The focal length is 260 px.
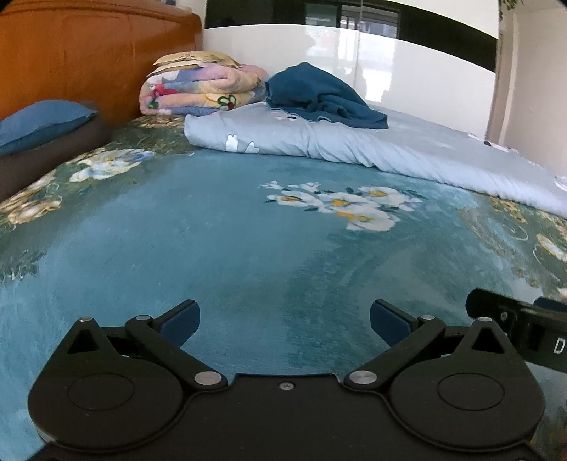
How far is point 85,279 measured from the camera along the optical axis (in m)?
0.175

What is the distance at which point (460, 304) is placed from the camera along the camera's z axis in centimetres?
18.3

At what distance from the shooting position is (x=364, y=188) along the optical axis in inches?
14.95

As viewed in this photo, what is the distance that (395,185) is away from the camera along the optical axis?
1.314ft

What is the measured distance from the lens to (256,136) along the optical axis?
1.523 feet

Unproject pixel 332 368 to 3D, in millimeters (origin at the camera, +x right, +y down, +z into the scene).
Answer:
(26, 77, 139)

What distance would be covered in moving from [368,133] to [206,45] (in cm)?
165.1

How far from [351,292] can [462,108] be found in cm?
188.2

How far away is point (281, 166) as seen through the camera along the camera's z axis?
1.423 feet

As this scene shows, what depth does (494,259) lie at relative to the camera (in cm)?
23.7

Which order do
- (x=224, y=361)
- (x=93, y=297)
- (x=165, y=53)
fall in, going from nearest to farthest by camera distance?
(x=224, y=361)
(x=93, y=297)
(x=165, y=53)

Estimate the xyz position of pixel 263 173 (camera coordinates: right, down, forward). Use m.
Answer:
(-0.039, -0.099, 0.405)

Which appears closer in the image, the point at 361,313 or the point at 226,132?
the point at 361,313

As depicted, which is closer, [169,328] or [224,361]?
[169,328]

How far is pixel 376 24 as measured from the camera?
1.210 meters

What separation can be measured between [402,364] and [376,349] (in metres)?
0.099

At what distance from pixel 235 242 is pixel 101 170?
0.378m

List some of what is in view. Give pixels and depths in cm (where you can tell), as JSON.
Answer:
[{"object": "pale blue quilt", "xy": [354, 142], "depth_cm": 44.4}, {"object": "folded pastel floral blanket", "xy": [198, 89], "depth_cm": 82.8}, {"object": "teal floral bedspread", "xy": [227, 248], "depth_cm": 23.5}, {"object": "crumpled blue garment", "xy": [319, 94], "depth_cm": 59.3}, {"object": "orange-brown padded headboard", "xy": [89, 53]}]
